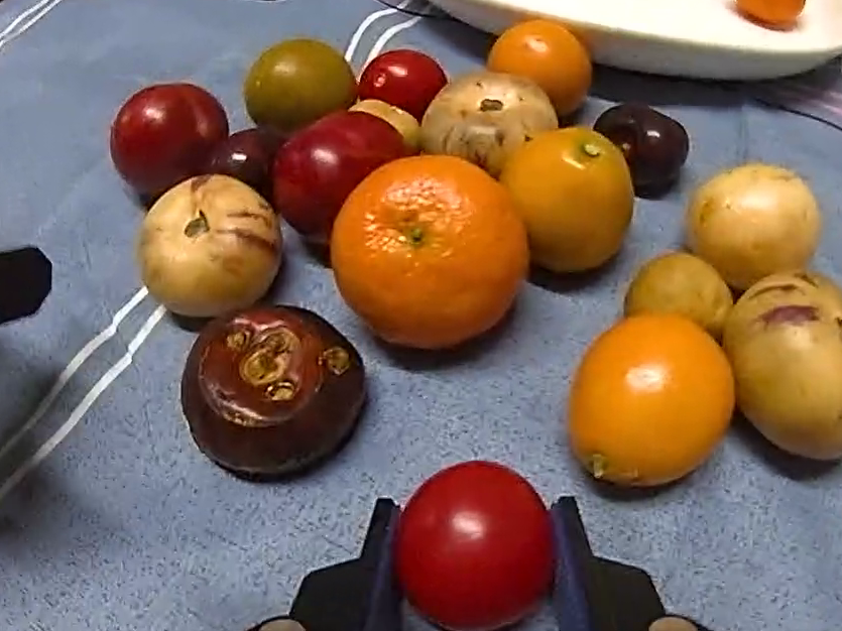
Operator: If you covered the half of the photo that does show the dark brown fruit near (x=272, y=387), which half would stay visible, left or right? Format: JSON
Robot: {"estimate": "right"}
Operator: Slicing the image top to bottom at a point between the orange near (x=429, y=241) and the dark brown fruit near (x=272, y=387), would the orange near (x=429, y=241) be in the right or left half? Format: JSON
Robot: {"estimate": "right"}
